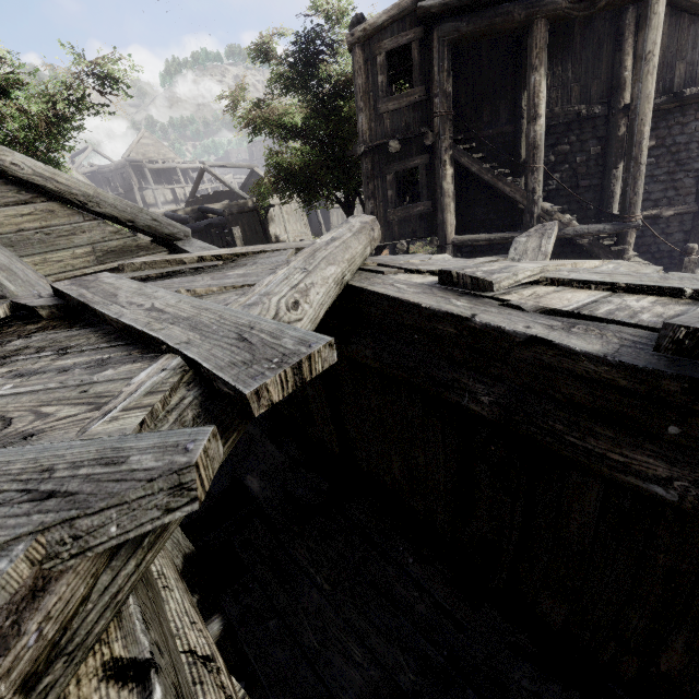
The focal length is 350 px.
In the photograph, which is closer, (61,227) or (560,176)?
(61,227)

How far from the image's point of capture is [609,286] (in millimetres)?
2658

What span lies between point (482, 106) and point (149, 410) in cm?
1319

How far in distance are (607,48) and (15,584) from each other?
47.6ft

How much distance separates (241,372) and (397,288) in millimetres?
1935

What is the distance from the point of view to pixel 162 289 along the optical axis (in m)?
2.13

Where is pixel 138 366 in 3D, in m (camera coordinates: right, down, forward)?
(-0.83, 0.07, 1.37)

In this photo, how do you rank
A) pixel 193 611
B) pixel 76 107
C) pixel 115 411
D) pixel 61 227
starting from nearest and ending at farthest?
pixel 115 411
pixel 193 611
pixel 61 227
pixel 76 107

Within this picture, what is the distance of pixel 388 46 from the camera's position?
29.7 feet

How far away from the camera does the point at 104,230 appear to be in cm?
592

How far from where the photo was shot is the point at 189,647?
1203 mm

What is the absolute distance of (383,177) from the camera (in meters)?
10.4

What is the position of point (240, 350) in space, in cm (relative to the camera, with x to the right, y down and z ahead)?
(-39, 0, 126)

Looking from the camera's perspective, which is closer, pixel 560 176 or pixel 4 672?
pixel 4 672

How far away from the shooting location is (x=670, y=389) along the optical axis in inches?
62.5

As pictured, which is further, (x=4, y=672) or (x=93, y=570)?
(x=93, y=570)

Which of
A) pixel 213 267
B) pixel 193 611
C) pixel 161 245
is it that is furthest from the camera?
pixel 161 245

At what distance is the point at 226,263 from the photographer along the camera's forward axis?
140 inches

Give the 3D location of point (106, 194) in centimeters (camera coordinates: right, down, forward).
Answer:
(-399, -254, 573)

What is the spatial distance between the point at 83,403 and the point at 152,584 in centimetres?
71

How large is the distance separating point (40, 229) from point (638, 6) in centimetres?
1457

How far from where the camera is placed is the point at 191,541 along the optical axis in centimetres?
677

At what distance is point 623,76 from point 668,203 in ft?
12.6
